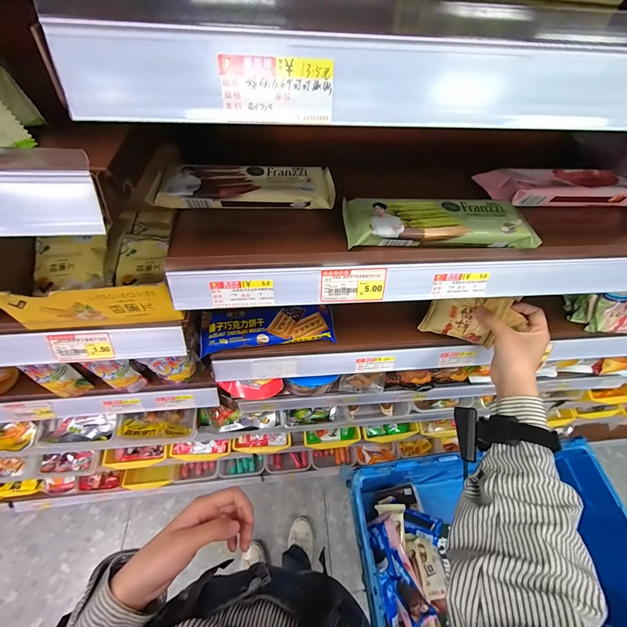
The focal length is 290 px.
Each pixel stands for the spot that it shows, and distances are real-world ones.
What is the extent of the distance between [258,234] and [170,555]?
13.77 inches

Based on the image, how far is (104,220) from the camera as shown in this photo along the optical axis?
0.723ft

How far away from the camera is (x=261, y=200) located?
0.332 metres

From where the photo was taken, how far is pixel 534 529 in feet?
0.954

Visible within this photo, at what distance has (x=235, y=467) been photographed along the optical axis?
1100 mm

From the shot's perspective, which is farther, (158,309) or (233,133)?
(233,133)

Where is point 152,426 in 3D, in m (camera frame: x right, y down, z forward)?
(-0.334, 0.235, 0.611)

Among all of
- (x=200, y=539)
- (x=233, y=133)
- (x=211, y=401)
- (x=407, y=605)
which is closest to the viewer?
(x=200, y=539)

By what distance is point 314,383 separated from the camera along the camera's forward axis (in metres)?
0.517

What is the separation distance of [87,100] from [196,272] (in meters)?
0.148

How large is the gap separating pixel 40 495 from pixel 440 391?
1.318m

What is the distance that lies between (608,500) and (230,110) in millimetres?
1019

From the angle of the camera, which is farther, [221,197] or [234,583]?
[234,583]

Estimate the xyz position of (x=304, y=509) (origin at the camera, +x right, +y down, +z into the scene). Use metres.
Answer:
(-0.037, 0.800, 1.200)

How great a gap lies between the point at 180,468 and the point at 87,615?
0.874 metres

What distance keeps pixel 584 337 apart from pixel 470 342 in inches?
8.45

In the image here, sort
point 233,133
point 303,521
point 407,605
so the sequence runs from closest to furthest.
point 233,133
point 407,605
point 303,521

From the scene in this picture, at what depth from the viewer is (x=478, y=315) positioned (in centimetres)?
44.4

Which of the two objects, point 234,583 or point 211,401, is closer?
point 234,583

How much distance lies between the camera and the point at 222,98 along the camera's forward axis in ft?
0.554

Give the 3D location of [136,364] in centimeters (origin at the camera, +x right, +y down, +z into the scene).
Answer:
(-30.7, 8.9, 51.0)

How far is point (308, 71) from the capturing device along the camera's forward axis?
167 millimetres

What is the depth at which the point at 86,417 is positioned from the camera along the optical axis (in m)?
0.621
